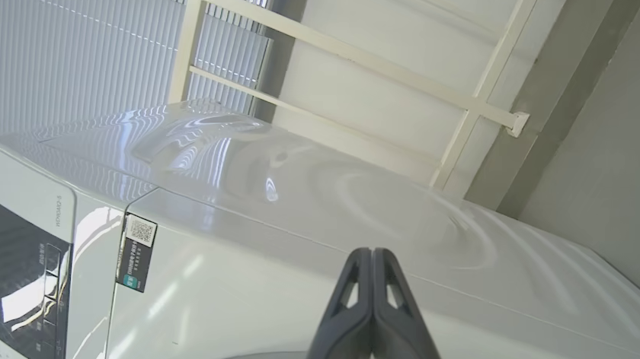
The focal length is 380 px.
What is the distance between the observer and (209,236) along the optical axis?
0.300 m

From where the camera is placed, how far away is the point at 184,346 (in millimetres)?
315

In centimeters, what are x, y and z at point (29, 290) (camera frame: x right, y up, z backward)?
(-25.1, -9.6, -34.3)

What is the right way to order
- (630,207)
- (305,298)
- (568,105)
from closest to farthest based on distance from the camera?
(305,298), (630,207), (568,105)

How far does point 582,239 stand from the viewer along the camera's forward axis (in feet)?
2.499

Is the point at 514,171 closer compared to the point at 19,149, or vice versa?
the point at 19,149

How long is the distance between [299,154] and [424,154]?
0.583m

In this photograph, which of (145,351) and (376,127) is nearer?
(145,351)

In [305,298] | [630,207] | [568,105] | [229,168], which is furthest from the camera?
[568,105]

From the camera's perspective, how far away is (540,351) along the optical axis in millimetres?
288

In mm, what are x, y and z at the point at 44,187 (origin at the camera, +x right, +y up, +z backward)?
(-214, -7, -313)

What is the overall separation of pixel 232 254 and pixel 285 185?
0.166m

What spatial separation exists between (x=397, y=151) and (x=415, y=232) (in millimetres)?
666

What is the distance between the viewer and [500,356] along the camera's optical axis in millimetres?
278

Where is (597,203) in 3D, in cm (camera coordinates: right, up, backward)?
(60.9, -5.2, -76.6)

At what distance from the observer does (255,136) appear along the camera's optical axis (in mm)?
616

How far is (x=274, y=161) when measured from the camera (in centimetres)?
53.5

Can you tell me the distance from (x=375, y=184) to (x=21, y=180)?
416 mm

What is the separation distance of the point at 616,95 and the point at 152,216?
1.013 metres

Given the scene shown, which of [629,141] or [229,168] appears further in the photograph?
[629,141]

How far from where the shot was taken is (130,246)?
0.307 meters

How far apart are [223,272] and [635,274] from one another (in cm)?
70.7

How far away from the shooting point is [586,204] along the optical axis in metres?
0.799
